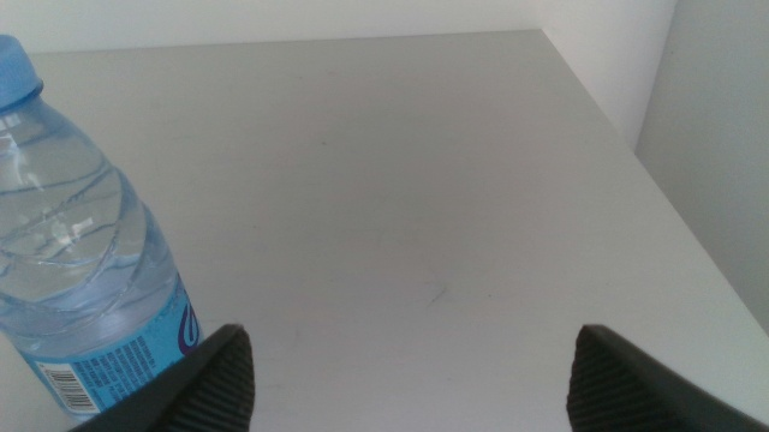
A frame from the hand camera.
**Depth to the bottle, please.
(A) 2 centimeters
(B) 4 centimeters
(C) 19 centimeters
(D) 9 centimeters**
C

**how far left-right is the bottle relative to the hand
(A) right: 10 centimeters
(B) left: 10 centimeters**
B

